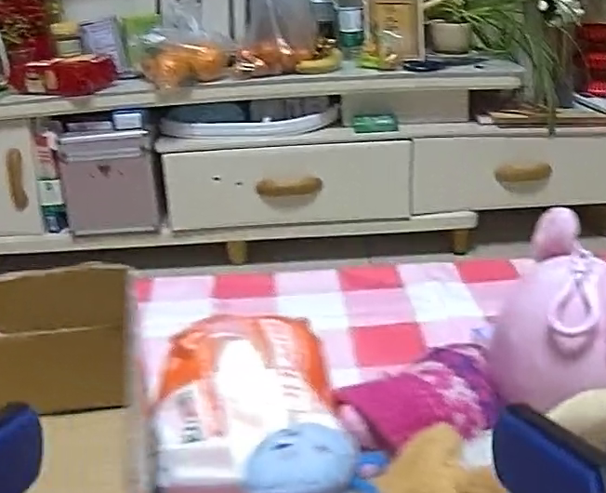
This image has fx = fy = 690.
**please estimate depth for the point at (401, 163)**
That's 144.0 centimetres.

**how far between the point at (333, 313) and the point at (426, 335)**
Around 7.5 centimetres.

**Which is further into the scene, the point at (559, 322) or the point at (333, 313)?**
the point at (333, 313)

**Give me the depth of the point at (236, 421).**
It's roughly 30.5 centimetres from the lens.

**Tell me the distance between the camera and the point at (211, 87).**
I'd say 136.0 centimetres.

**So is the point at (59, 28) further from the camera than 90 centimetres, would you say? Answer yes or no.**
Yes

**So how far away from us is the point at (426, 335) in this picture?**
The depth is 48.8 centimetres.

